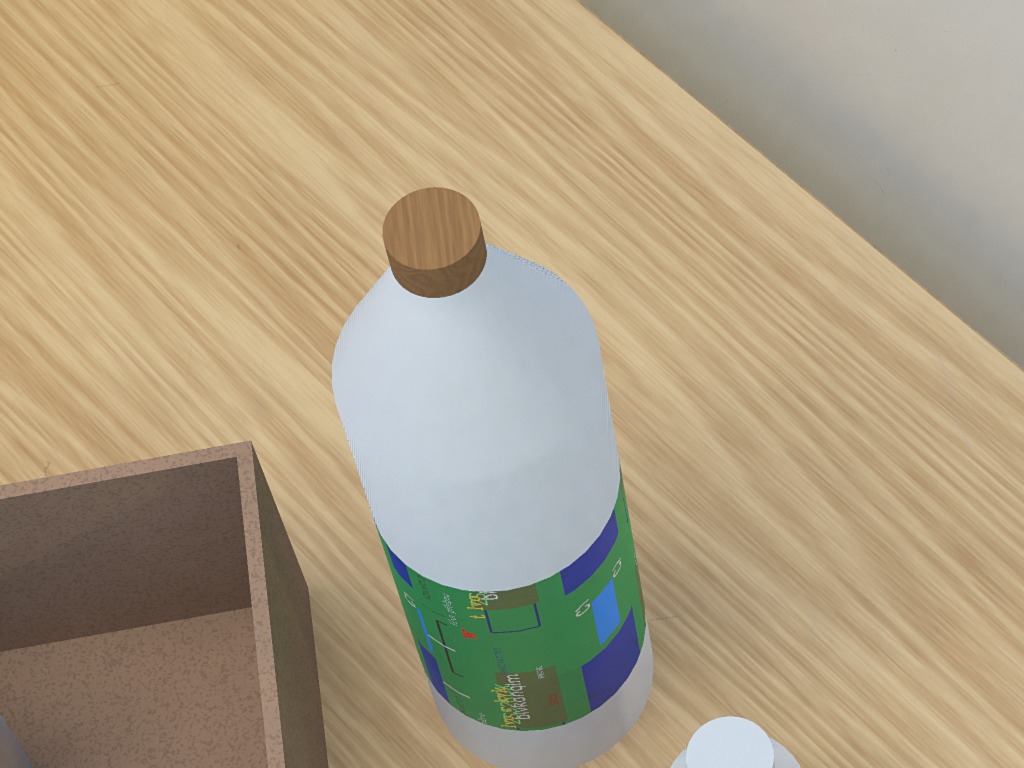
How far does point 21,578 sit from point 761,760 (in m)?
0.31

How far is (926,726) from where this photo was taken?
43.60 inches

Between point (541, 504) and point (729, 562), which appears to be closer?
point (541, 504)

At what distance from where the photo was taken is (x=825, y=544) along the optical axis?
3.781 ft

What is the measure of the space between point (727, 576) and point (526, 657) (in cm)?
14.7

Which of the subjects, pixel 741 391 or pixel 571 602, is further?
pixel 741 391

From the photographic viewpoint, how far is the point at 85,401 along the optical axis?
4.030 feet

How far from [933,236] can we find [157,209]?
1.117 ft

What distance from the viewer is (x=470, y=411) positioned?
2.970ft

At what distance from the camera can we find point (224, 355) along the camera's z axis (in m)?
1.23

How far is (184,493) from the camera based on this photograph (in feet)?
3.55

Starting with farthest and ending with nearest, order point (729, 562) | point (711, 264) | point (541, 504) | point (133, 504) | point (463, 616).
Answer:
1. point (711, 264)
2. point (729, 562)
3. point (133, 504)
4. point (463, 616)
5. point (541, 504)

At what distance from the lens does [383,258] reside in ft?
4.10

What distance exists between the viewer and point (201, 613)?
1163 millimetres

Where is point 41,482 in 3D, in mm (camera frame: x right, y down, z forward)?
(-174, 36, 1069)

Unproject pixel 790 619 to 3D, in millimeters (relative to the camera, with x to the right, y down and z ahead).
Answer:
(109, 93, 1137)

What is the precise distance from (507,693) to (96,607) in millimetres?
189
